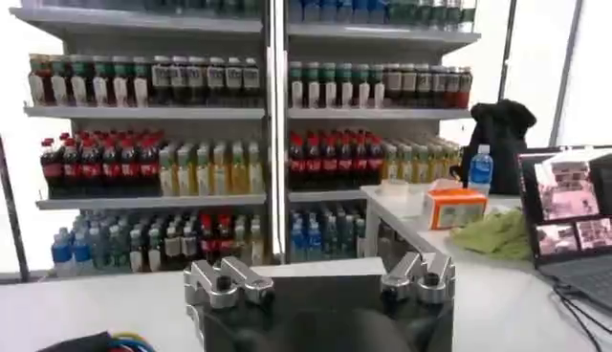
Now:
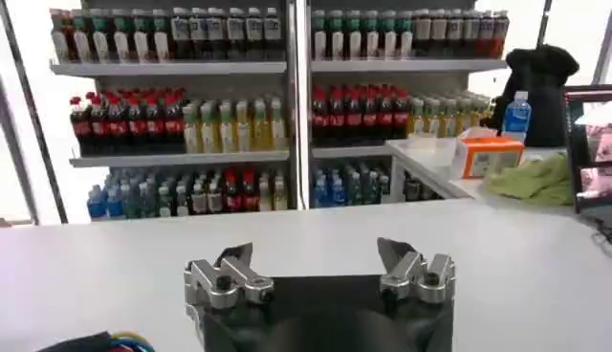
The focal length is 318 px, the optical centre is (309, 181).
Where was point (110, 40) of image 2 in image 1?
[89, 85]
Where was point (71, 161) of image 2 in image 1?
[37, 203]
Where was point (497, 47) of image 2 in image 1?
[463, 99]
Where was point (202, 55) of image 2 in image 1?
[181, 100]
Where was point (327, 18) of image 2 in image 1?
[304, 69]
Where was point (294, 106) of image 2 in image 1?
[271, 151]
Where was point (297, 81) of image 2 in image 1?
[275, 127]
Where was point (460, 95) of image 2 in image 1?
[432, 141]
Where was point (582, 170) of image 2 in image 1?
[538, 228]
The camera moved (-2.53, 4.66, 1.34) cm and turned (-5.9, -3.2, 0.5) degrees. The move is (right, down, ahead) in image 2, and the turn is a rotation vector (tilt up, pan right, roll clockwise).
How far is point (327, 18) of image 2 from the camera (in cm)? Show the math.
Match in image 1: (304, 69)
Lens distortion: small
Corrected for the turn = (304, 69) rotated by (5.9, 3.2, -0.5) degrees = (321, 31)
Parallax in y = 31 − 18 = 13 px
Pixels from centre = 31 − 181 = -150 px
Depth = (focal length × move down − pixels from centre × move ahead) ÷ parallax = (318 × 4.66 − (-150) × 1.34) ÷ 13 = (1481.88 − (-201)) ÷ 13 = 1682.88 ÷ 13 = 129.5 cm
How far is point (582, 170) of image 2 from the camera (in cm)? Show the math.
Match in image 1: (538, 228)
Lens distortion: small
Corrected for the turn = (538, 228) rotated by (5.9, 3.2, -0.5) degrees = (564, 194)
Parallax in y = 194 − 170 = 24 px
Pixels from centre = 194 − 181 = 13 px
Depth = (focal length × move down − pixels from centre × move ahead) ÷ parallax = (318 × 4.66 − 13 × 1.34) ÷ 24 = (1481.88 − 17.42) ÷ 24 = 1464.46 ÷ 24 = 61.0 cm
